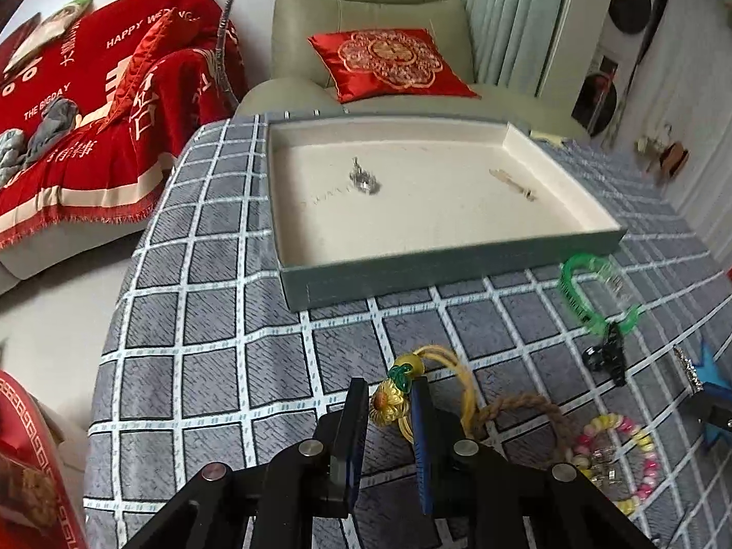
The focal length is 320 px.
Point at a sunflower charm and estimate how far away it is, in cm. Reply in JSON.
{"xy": [390, 400], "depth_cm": 12.4}
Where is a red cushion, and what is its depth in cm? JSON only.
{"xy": [373, 62], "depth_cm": 68.3}
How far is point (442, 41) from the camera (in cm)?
88.1
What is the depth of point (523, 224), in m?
0.25
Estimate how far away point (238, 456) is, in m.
0.12
